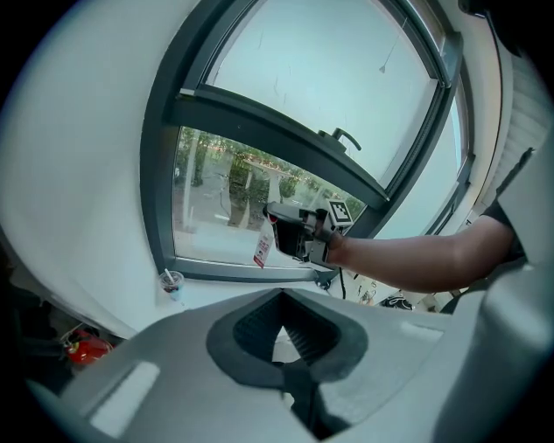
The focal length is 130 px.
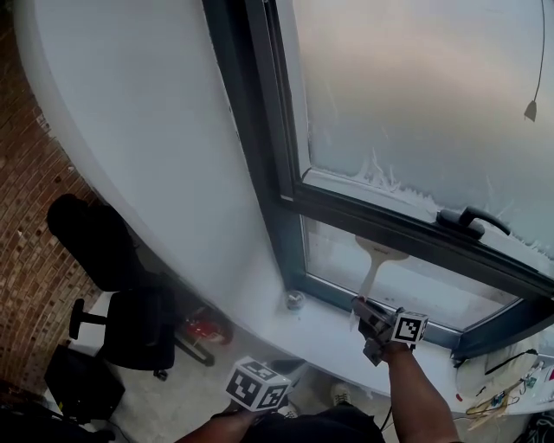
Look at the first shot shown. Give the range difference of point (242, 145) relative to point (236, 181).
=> -6.7 cm
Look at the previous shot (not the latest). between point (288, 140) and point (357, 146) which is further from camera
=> Point (357, 146)
